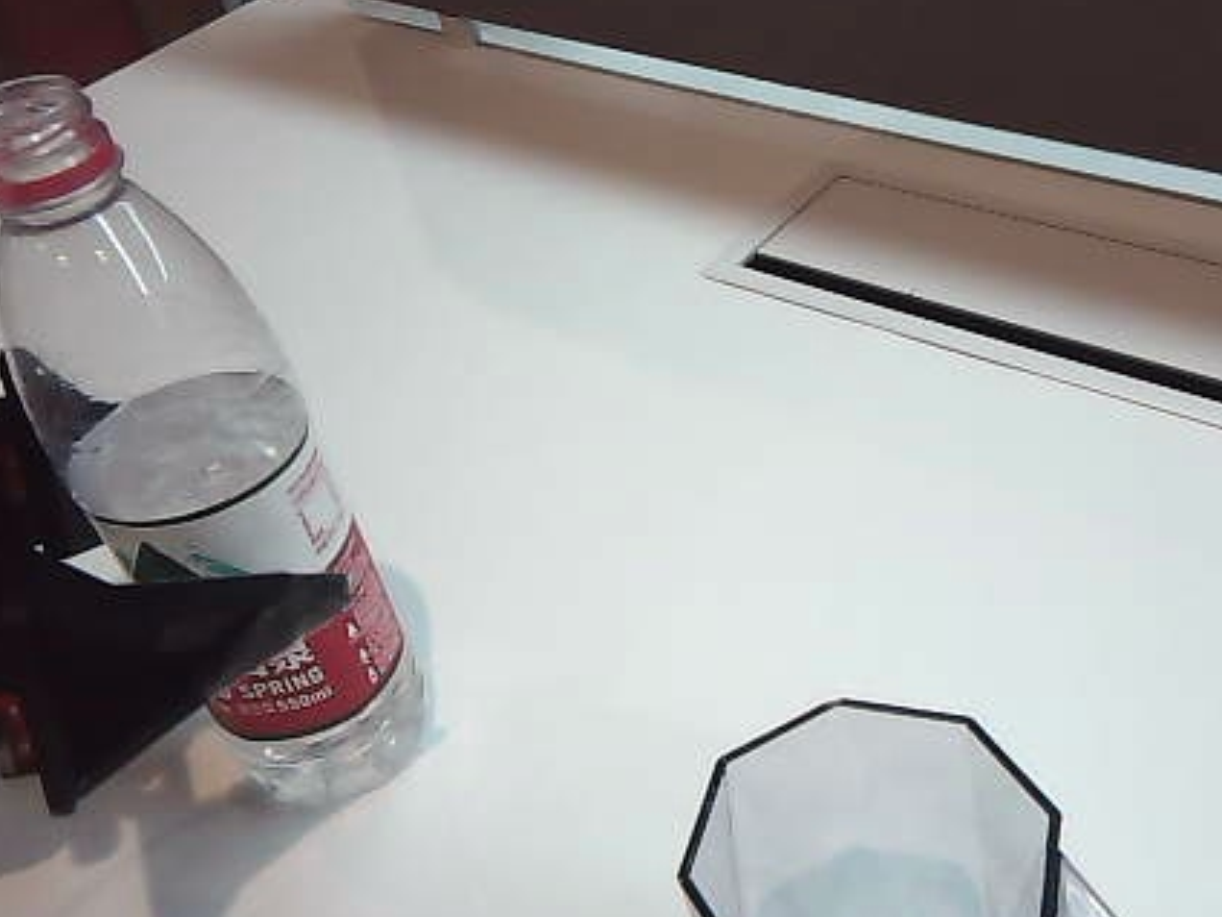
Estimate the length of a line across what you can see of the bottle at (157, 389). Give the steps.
Physical size ~ 22.8 cm
Edges: (6, 86), (356, 787)
Apparent size = sqrt((356 - 6)**2 + (787 - 86)**2) = 784 px
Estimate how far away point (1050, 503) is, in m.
0.50
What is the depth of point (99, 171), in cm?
31.1
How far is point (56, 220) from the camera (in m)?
0.31
